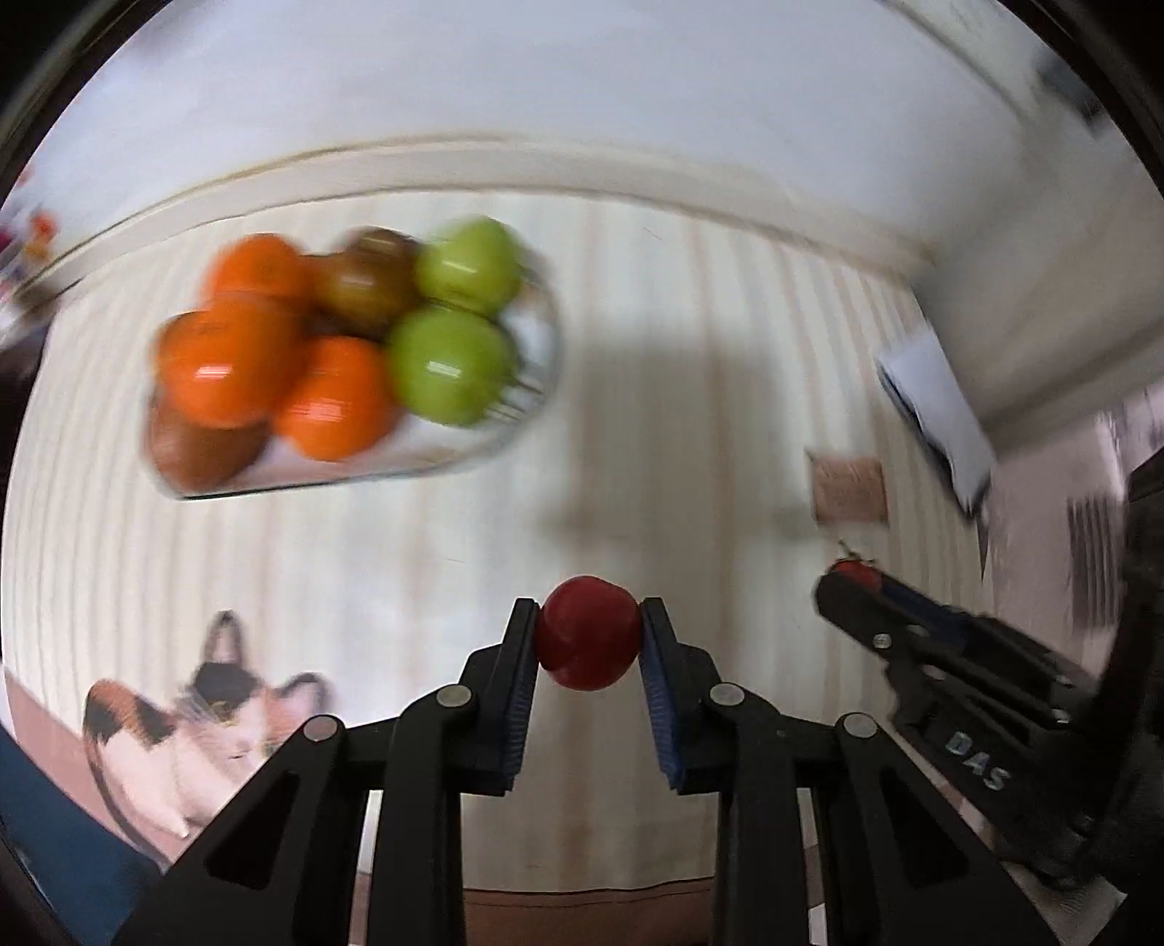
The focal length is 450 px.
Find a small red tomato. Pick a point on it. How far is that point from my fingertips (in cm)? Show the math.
Where the fingertips would meet: at (584, 609), depth ≈ 13.1 cm
Small red tomato: at (588, 635), depth ≈ 10.9 cm
Ahead = object depth - fingertip depth = 10.9 - 13.1 = -2.2 cm
Right of the fingertips ≈ 0.1 cm
Down from the fingertips ≈ 0.1 cm
Total distance = sqrt(ahead^2 + right^2 + down^2) = sqrt((-2.2)^2 + 0.1^2 + 0.1^2) = 2.2 cm
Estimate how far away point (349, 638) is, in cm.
20.4
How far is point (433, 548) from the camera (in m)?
0.223
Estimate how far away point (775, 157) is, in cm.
25.6
